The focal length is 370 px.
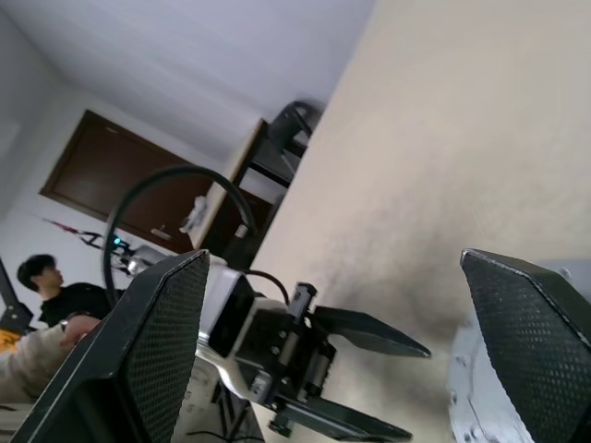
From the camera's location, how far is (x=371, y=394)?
9.31 inches

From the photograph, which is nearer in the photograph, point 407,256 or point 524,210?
point 524,210

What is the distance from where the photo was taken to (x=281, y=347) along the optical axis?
0.686 feet

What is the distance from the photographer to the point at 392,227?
1.046 ft

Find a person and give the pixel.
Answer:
(55, 300)

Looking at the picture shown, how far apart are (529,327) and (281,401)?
0.160 m

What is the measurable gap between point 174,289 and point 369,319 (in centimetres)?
15.1

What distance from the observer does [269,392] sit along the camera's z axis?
0.199m

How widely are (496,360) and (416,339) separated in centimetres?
14.9

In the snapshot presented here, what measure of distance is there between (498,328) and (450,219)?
181mm

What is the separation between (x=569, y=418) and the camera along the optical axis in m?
0.064

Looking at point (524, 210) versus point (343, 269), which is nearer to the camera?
point (524, 210)

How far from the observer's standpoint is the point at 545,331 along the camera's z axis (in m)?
0.068

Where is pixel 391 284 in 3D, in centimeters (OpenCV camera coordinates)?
(7.6, 4.8, 27.9)

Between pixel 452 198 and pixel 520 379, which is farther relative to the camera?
pixel 452 198

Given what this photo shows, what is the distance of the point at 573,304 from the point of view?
2.66 inches

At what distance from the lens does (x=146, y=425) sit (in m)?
0.061

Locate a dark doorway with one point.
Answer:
(111, 184)

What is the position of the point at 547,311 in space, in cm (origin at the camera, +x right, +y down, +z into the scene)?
(4.8, 1.7, 6.8)
